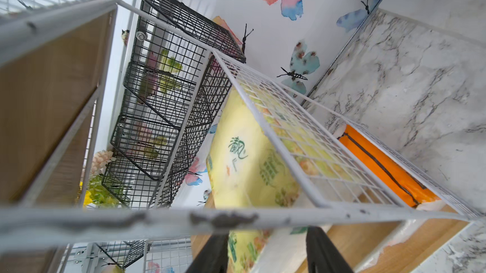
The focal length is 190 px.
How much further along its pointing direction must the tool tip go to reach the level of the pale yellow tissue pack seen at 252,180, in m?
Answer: 0.028m
